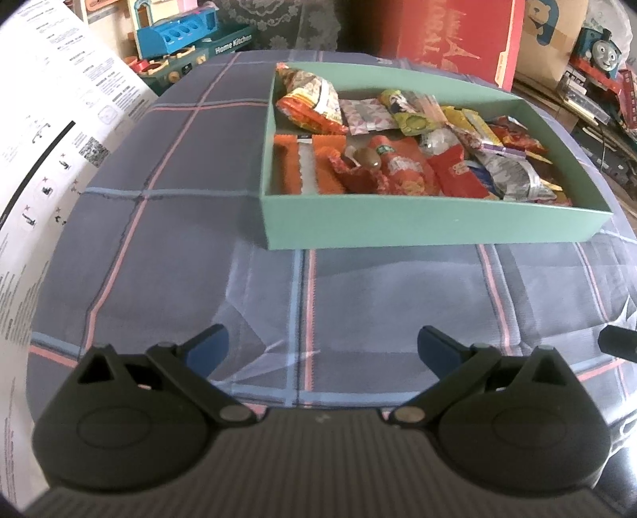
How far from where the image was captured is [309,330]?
0.193 metres

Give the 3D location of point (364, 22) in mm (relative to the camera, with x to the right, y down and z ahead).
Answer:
(134, -714, 693)

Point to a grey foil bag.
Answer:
[513, 175]

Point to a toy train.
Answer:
(600, 48)

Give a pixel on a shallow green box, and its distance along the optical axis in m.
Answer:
(418,222), 0.210 m

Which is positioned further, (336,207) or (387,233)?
(387,233)

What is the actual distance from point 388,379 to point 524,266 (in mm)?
175

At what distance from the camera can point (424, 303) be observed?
8.20 inches

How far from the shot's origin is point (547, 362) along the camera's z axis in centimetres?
7.2

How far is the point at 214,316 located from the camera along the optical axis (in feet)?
0.629

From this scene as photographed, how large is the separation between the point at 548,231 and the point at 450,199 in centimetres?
14.6

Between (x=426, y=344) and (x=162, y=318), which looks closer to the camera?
(x=426, y=344)

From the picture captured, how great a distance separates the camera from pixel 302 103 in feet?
0.864

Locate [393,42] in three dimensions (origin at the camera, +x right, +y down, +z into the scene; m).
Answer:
(0.171, -0.500, 0.549)

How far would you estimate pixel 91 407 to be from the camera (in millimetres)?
48

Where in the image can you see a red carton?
(450, 36)

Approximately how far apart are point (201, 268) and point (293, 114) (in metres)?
0.173

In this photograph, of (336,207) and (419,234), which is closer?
(336,207)

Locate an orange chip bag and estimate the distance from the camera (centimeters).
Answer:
(308, 101), 26.5 centimeters

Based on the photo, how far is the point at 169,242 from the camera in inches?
8.77

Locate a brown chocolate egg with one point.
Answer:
[368,157]

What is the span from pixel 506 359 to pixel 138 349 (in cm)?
21.2

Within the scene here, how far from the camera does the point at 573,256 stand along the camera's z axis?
0.807 feet
